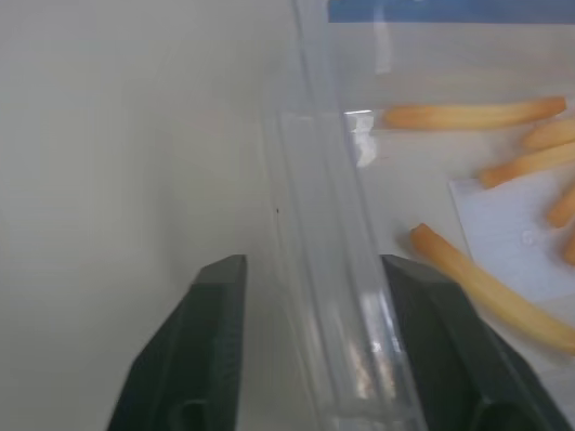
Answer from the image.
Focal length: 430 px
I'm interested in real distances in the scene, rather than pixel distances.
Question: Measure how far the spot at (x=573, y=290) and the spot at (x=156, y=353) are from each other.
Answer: approx. 15 centimetres

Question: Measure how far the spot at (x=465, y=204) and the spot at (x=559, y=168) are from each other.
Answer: approx. 5 centimetres

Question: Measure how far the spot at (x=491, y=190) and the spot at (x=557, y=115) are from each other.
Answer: approx. 5 centimetres

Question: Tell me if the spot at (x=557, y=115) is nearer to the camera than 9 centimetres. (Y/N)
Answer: N

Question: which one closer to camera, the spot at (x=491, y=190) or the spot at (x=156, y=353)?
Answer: the spot at (x=156, y=353)

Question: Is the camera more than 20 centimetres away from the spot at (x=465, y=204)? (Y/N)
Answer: N

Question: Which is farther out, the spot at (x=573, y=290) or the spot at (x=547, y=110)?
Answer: the spot at (x=547, y=110)

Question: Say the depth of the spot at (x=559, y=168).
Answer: approx. 17 centimetres

